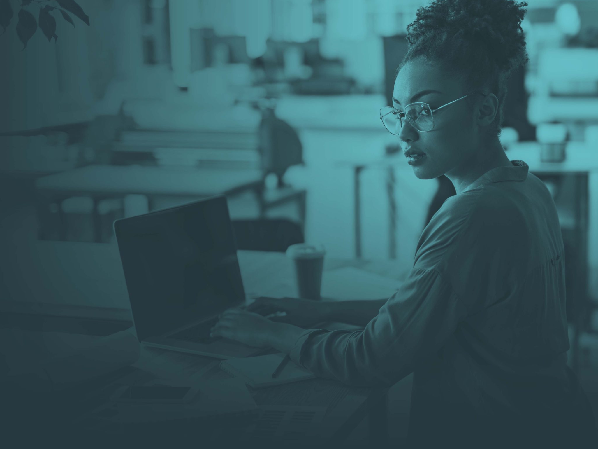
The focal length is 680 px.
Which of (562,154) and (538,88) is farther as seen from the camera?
(538,88)

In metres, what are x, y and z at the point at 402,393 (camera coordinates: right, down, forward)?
(0.36, 0.59, 2.37)

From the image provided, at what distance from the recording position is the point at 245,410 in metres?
0.90

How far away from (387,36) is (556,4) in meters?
4.29

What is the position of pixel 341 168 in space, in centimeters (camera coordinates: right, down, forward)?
(37, -50, 604)

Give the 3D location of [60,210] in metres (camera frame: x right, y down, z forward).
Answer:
(-1.19, -0.07, 3.36)

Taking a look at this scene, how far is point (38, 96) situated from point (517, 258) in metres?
2.60

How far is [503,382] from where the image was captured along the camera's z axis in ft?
3.06

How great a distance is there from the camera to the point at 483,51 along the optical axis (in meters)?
0.97

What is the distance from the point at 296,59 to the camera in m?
8.72

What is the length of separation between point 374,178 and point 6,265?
12.5 ft

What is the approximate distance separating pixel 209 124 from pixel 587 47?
369cm

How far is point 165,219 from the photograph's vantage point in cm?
123

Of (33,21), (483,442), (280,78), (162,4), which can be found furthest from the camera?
(280,78)

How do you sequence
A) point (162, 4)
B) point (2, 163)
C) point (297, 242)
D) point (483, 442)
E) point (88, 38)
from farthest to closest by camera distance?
point (162, 4), point (88, 38), point (2, 163), point (297, 242), point (483, 442)

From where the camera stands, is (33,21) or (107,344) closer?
(107,344)

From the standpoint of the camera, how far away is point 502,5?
980 mm

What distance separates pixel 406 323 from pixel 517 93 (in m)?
2.31

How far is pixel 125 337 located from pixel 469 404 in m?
0.53

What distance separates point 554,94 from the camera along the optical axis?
245 inches

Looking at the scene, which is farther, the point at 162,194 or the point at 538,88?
the point at 538,88

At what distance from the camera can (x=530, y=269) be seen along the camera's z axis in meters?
0.92

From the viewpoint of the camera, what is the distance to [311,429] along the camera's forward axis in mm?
873
